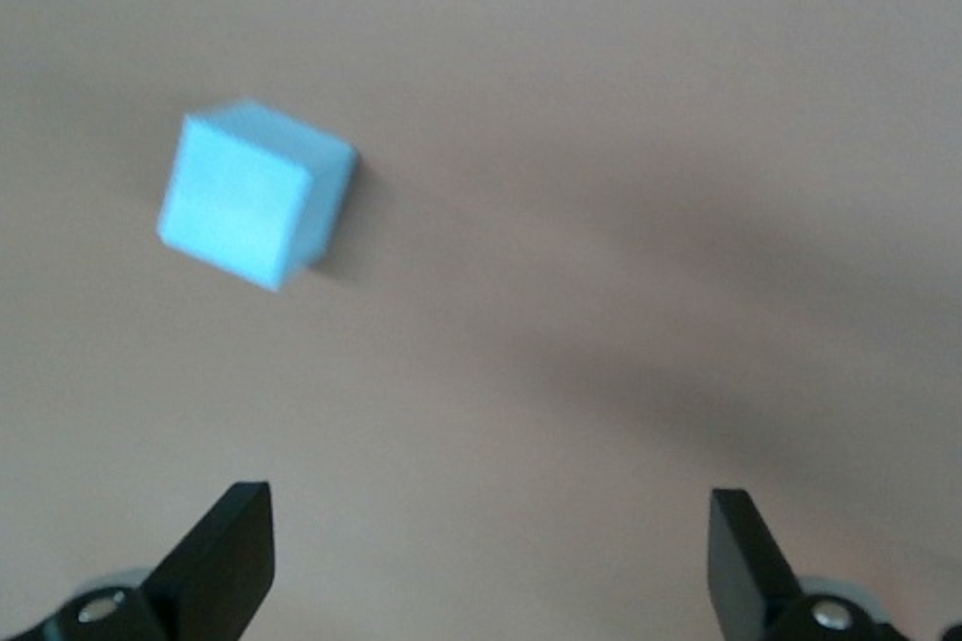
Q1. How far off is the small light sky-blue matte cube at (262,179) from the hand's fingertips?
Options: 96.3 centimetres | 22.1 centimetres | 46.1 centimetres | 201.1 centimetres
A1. 22.1 centimetres

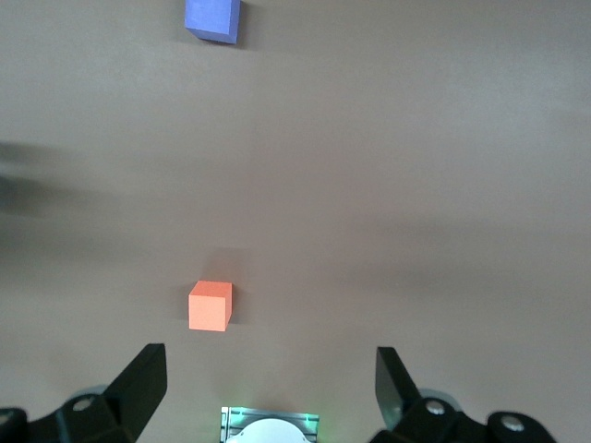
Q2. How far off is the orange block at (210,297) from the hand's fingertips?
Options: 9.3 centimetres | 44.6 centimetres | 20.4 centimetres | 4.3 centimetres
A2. 44.6 centimetres

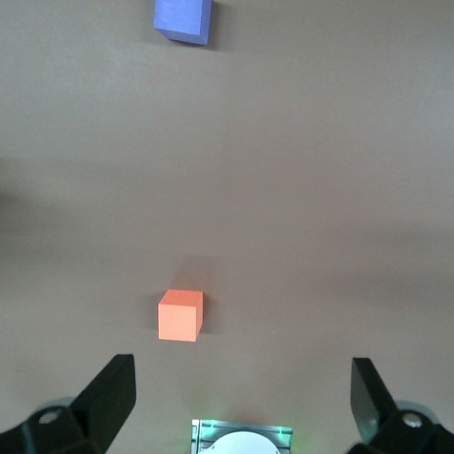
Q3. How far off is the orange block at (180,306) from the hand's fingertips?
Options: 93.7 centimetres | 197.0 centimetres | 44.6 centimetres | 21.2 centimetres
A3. 44.6 centimetres

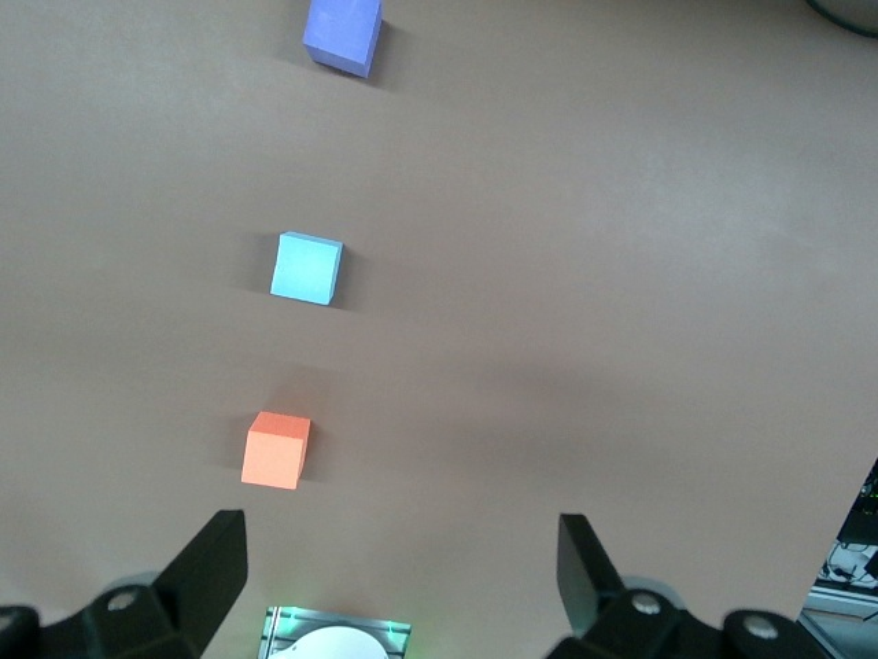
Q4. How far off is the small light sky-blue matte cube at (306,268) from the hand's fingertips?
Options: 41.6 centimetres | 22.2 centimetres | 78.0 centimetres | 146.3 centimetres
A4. 41.6 centimetres

